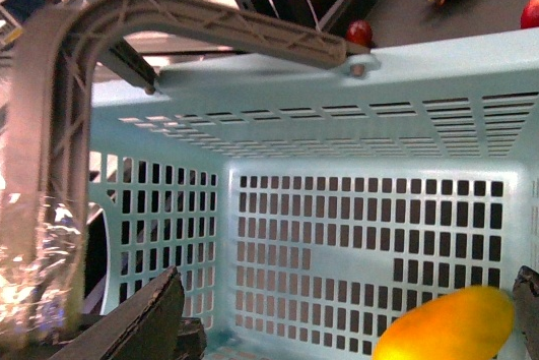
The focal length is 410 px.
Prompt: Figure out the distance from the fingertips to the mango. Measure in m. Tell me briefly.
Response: 0.261 m in a straight line.

